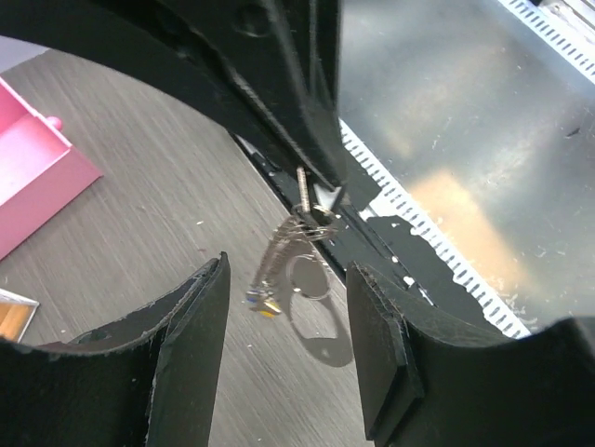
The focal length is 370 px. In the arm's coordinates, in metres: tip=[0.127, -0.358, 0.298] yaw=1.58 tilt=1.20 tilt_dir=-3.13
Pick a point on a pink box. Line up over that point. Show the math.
Pink box: at (44, 172)
Where the gripper would land: (296, 321)
Gap right in the picture: about -0.271 m
Gap up in the picture: about 0.149 m
Picture right, in the arm's axes = (cos(yaw), sin(yaw)) = (cos(1.58), sin(1.58)) = (-0.009, 1.000)
Picture up, in the arm's axes = (-sin(yaw), cos(yaw)) = (-1.000, -0.009)
Move = gap right * picture right + gap up * picture up = -0.271 * (-0.009, 1.000) + 0.149 * (-1.000, -0.009) = (-0.147, -0.272) m
Target = tip + move = (0.127, -0.358) + (-0.147, -0.272) = (-0.020, -0.630) m
Length of the move = sqrt((-0.147)^2 + (-0.272)^2) = 0.309 m
Lined up before the move (within 0.02 m)? 0.309 >= 0.02, so no
